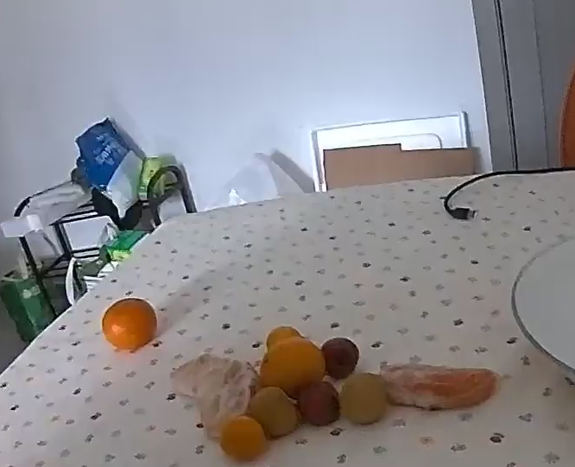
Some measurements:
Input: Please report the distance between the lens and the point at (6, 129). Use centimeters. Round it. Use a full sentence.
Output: The camera sees the point at (6, 129) at a depth of 232 centimeters.
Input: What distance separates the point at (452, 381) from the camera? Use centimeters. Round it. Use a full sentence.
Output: The estimated depth of the point at (452, 381) from the camera is 33 centimeters.
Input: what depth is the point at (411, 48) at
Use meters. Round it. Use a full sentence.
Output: From the lens, the point at (411, 48) is about 1.79 meters away.
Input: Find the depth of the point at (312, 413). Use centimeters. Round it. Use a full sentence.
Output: Measured from the camera, the point at (312, 413) is 35 centimeters away.
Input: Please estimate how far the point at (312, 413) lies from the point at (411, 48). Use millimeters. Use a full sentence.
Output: The distance from the point at (312, 413) to the point at (411, 48) is 1607 millimeters.
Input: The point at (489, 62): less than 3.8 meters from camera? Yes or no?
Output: Yes
